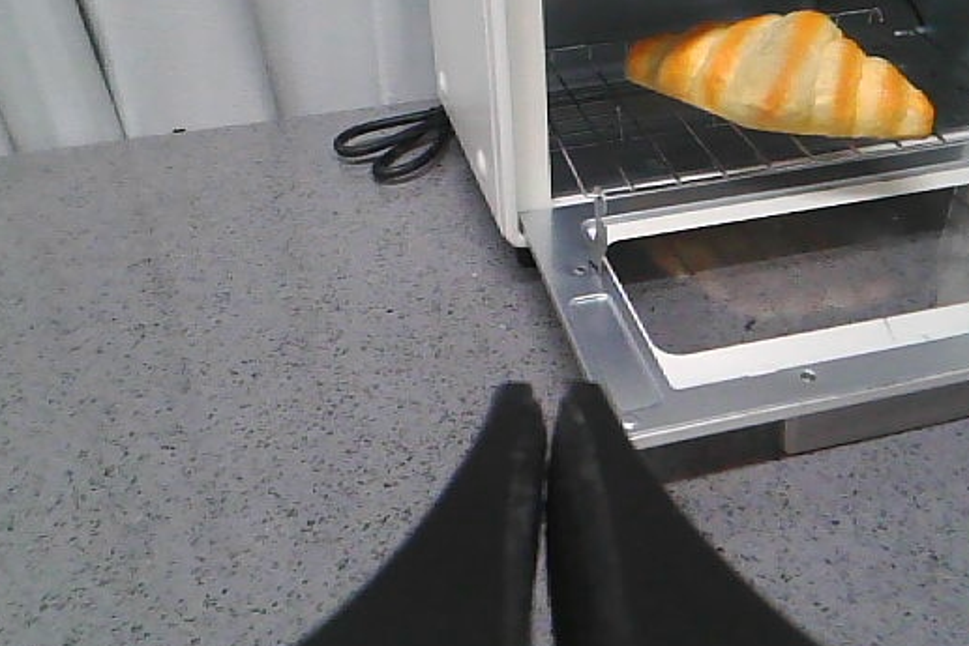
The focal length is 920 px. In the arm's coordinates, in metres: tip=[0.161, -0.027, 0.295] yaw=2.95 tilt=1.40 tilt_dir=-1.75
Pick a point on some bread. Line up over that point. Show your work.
Bread: at (769, 73)
Where the gripper would land: below the picture
Error right in the picture ≈ 0.106 m
Error up in the picture ≈ 0.322 m
Picture right, in the arm's axes = (cos(yaw), sin(yaw)) = (cos(2.95), sin(2.95)) = (-0.982, 0.190)
Picture up, in the arm's axes = (-sin(yaw), cos(yaw)) = (-0.190, -0.982)
Move = error right × picture right + error up × picture up = 0.106 × (-0.982, 0.190) + 0.322 × (-0.190, -0.982) = (-0.165, -0.296) m
Target = tip + move = (0.161, -0.027) + (-0.165, -0.296) = (-0.004, -0.323) m
Distance to move = √((-0.165)² + (-0.296)²) = 0.339 m
Lined up already (within 0.02 m)? 0.339 ≥ 0.02, so no
